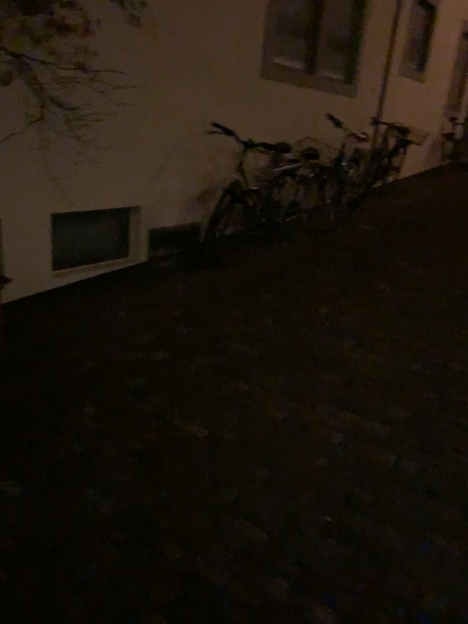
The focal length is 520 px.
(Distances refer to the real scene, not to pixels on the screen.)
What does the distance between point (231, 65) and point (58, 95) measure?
194 cm

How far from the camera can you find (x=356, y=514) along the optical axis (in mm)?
1842

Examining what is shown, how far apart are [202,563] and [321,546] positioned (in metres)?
0.39

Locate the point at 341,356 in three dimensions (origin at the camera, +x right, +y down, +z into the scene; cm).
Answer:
(62, 29, 295)

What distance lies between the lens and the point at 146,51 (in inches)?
135

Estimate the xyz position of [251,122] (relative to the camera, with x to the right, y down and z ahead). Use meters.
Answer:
(0.16, -1.63, 4.59)

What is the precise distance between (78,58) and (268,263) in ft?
7.35

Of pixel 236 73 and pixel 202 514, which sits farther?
pixel 236 73

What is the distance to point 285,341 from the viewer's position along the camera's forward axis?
10.2 ft

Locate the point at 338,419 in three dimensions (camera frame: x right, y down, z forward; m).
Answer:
(0.49, 0.53, 2.38)

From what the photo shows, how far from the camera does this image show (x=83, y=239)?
364 cm

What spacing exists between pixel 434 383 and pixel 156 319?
1708 millimetres

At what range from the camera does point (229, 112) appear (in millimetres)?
4367

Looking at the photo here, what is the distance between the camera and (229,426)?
232 centimetres

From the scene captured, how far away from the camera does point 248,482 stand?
199 centimetres

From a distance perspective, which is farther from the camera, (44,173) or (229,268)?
(229,268)

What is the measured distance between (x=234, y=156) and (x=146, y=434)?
302 cm

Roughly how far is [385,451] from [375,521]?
1.35 feet

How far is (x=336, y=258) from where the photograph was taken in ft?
15.4

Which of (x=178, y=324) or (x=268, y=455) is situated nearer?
(x=268, y=455)

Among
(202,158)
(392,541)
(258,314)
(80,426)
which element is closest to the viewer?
(392,541)

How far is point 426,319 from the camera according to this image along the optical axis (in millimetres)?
3463

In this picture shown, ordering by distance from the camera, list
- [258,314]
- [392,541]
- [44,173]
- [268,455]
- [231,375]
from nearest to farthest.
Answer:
[392,541]
[268,455]
[231,375]
[44,173]
[258,314]
